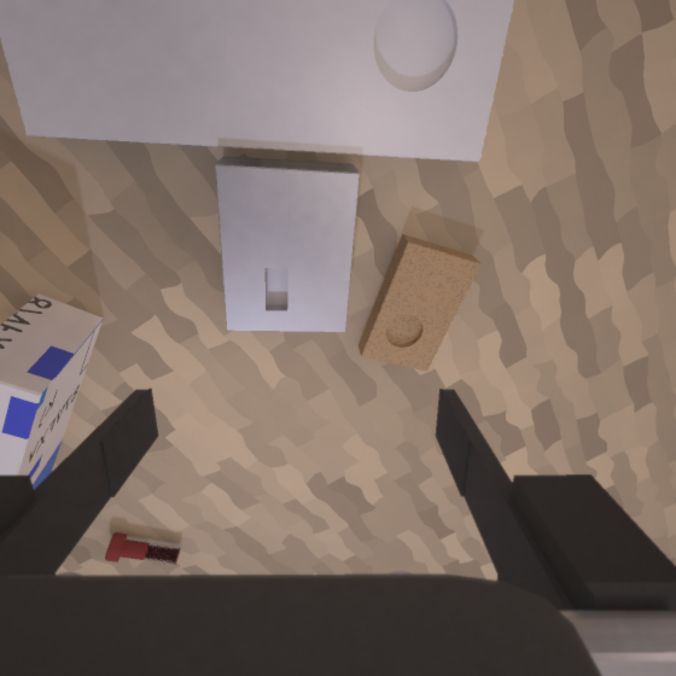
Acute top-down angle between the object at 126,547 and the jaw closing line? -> 22 degrees.
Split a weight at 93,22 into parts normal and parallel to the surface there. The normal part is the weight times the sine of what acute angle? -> 90 degrees.
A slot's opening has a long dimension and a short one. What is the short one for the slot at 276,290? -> 1cm.
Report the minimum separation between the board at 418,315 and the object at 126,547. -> 21cm.
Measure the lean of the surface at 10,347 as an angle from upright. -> 0 degrees.
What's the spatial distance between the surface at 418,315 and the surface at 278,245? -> 9cm.
